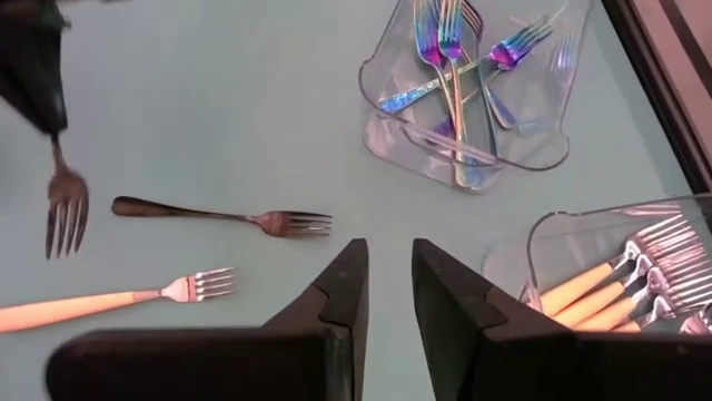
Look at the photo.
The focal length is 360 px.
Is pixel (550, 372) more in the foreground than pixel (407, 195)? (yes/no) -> yes
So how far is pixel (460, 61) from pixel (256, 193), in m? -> 0.262 meters
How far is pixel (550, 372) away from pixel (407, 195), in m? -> 0.318 meters
